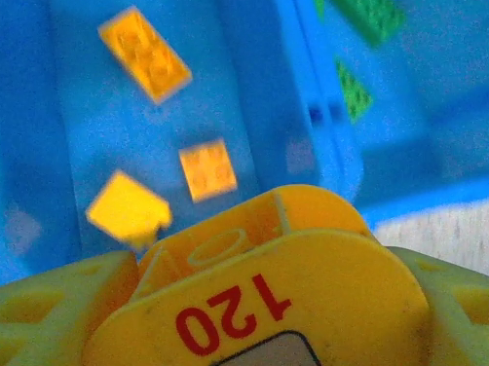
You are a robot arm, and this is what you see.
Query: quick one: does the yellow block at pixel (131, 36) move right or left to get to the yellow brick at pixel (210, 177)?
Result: right
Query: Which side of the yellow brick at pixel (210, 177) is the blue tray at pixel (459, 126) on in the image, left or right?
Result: right
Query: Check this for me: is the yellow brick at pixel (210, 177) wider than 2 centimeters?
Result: yes
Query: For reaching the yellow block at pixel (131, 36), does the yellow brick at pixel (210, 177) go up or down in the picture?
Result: up
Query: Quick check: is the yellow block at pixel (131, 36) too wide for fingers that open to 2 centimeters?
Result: yes
